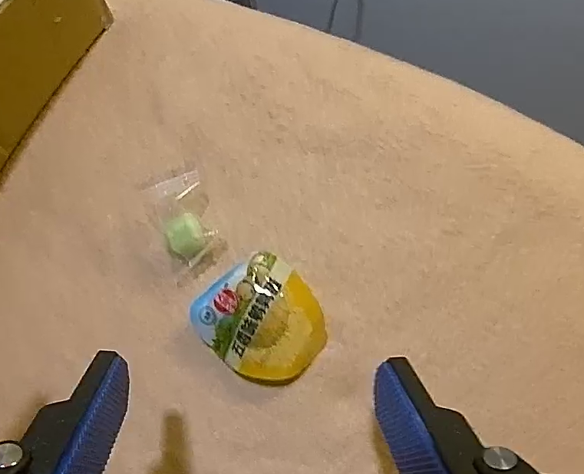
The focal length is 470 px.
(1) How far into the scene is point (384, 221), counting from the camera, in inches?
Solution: 6.6
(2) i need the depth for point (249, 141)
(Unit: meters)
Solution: 0.185
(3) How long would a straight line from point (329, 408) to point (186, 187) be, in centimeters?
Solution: 9.7
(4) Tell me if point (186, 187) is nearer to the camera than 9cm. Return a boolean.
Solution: False
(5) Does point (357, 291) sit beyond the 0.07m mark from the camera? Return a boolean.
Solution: True
